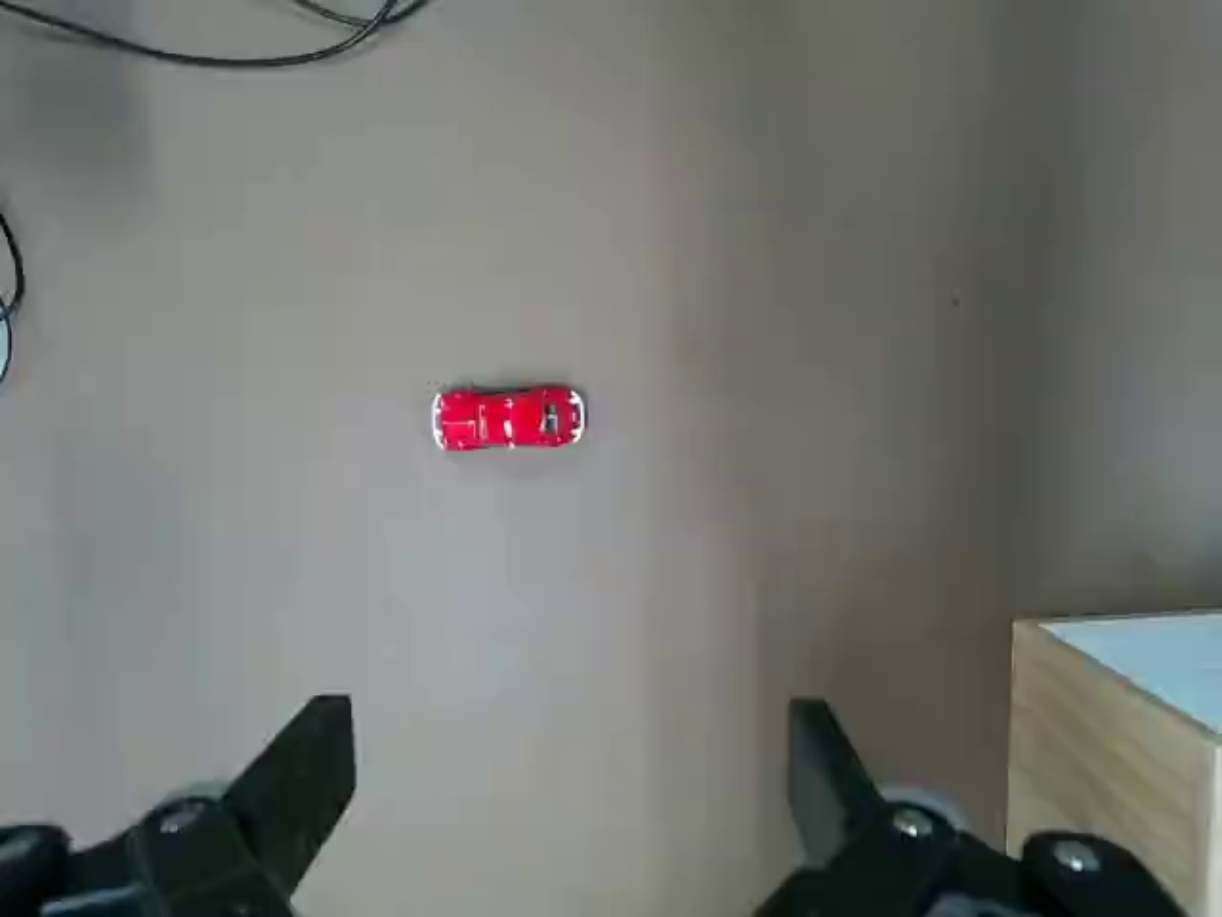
Input: For a 10 centimetres opening, is the car narrow enough? Yes or no?
Output: Yes.
Input: How long does the car measure from end to end? No need to be exact. Don't use digits.
Output: Twelve centimetres.
Input: Give me the depth of the car. No need to be exact. Don't use digits.
Output: Fifty-seven centimetres.
